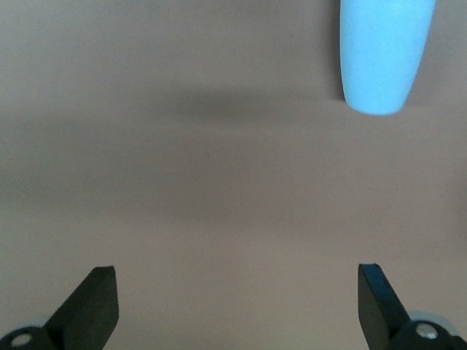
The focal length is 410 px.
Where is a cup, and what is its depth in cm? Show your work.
Location: (385, 19)
Edge pixels: (340, 48), (423, 51)
Size in the image = √((423 − 340)² + (51 − 48)²) = 83 px
Physical size ≈ 6.8 cm
Depth = focal length × physical size ÷ size in the image = 410 × 6.8 ÷ 83 = 33.6 cm
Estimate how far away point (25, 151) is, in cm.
51.0
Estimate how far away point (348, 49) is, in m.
0.346
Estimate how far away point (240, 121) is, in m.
0.446
